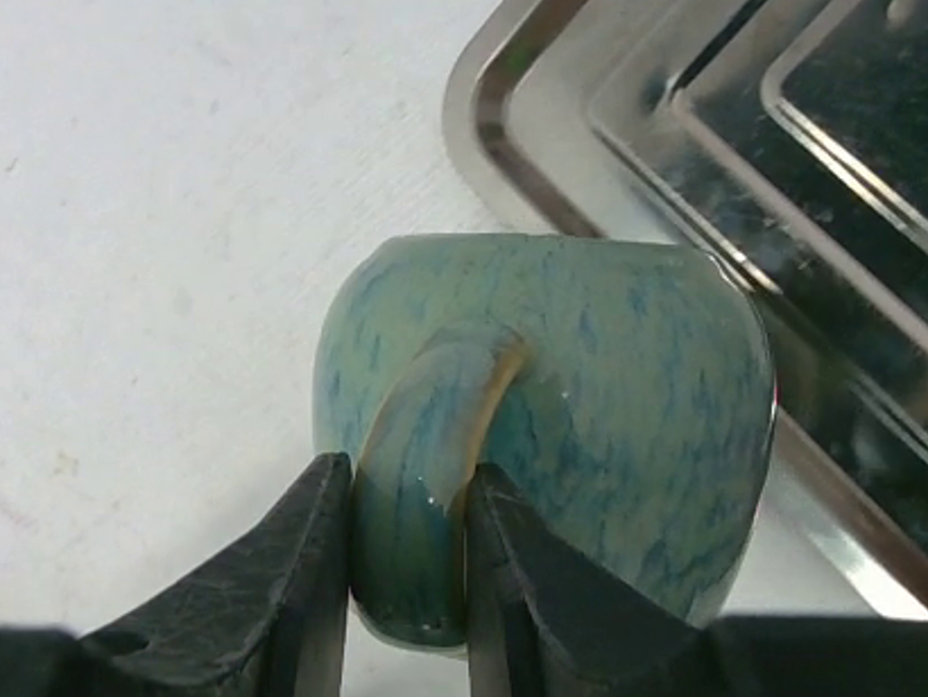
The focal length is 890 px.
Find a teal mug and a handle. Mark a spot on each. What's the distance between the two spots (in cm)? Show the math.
Teal mug: at (594, 367), depth ≈ 16.2 cm
Handle: at (433, 419), depth ≈ 13.9 cm
Gap in the image plane ≈ 3.0 cm
Depth gap = 16.2 - 13.9 = 2.3 cm
Straight-line distance = √(gap in the image plane² + depth gap²) = √(3.0² + 2.3²) = 3.8 cm
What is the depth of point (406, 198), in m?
0.343
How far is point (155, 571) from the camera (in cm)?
40.3
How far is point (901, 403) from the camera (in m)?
0.266
